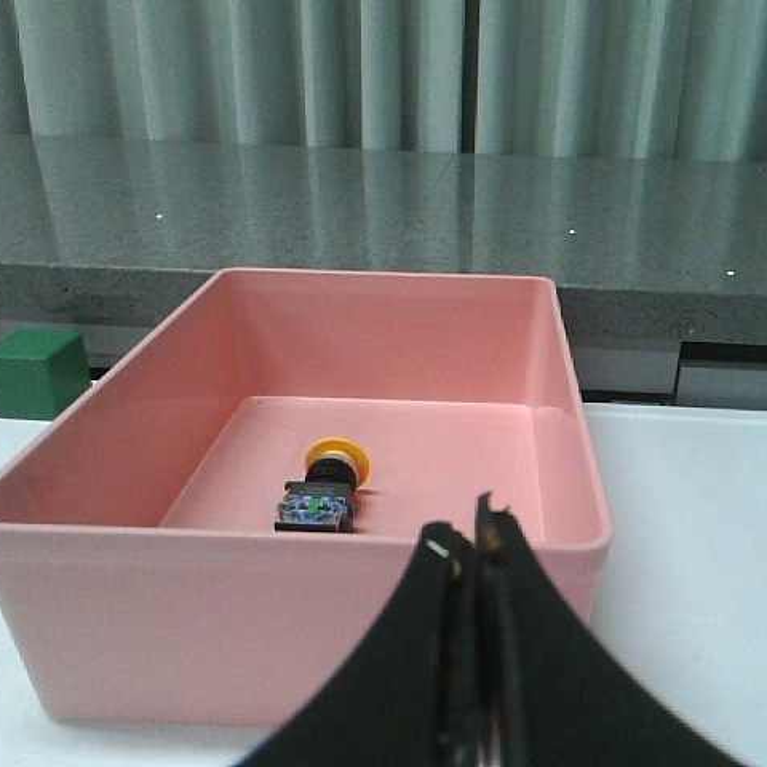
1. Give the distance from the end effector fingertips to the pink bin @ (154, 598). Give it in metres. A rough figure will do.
Something like 0.22 m.
